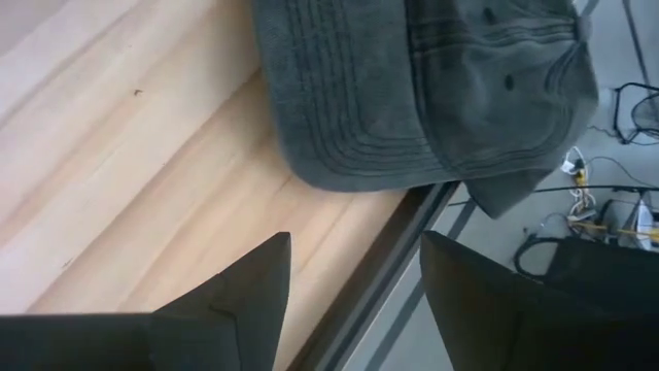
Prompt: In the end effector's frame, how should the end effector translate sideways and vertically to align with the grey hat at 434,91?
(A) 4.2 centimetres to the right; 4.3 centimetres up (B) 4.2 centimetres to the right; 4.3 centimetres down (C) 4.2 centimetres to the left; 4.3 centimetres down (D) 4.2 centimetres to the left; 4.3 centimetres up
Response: (A) 4.2 centimetres to the right; 4.3 centimetres up

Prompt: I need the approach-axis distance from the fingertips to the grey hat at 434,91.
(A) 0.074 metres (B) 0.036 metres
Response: (A) 0.074 metres

